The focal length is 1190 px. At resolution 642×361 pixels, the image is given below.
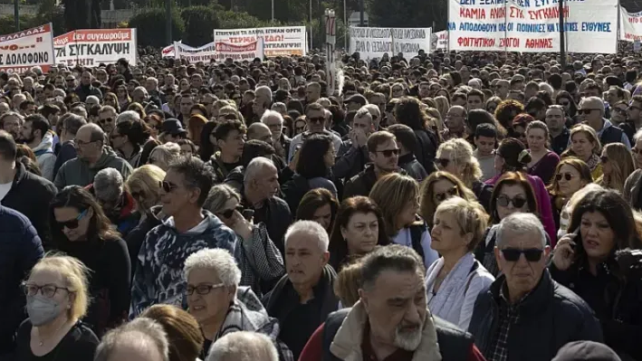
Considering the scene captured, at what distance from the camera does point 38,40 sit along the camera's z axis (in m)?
23.9

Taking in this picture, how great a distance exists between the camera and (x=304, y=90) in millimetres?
17208

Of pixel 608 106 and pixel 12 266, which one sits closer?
pixel 12 266

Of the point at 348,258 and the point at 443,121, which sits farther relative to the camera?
the point at 443,121

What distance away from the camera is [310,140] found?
27.8ft

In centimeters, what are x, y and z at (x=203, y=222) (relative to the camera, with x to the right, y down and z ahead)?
(-65, 23, 657)

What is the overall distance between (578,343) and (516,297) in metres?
1.21

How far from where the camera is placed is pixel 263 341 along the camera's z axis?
3.95 metres

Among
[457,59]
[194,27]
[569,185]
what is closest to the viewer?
[569,185]

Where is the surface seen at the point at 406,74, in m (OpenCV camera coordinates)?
(1.76, -2.19, 24.44)

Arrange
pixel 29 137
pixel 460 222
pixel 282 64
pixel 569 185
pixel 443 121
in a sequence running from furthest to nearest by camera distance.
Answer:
pixel 282 64
pixel 443 121
pixel 29 137
pixel 569 185
pixel 460 222

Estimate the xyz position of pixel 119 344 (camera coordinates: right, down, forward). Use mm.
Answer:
(-646, 525, 3858)

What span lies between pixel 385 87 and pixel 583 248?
1157cm

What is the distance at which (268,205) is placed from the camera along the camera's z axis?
7.62 m

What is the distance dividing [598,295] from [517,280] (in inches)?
28.4

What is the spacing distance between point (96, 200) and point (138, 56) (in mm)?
46698

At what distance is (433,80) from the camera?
17793 millimetres

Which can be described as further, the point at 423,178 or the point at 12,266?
the point at 423,178

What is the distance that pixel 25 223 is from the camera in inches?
274

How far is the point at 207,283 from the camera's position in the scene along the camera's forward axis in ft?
16.9

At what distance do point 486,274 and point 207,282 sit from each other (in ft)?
4.45

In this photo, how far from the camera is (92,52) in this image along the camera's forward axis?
28804 mm

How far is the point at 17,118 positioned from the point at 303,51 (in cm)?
2064
